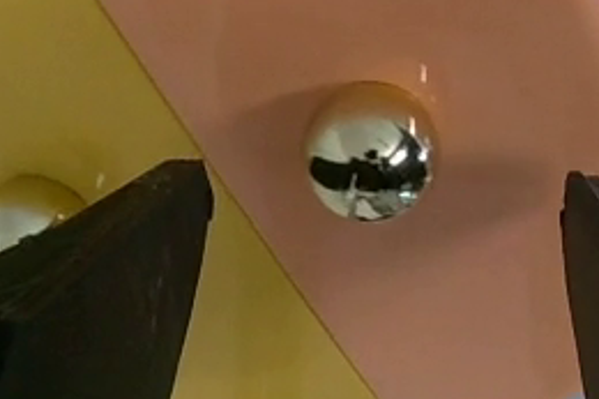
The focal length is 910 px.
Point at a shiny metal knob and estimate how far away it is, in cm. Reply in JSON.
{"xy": [372, 141], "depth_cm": 14.8}
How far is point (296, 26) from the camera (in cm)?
14.7
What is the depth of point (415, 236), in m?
0.174
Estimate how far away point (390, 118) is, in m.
0.148
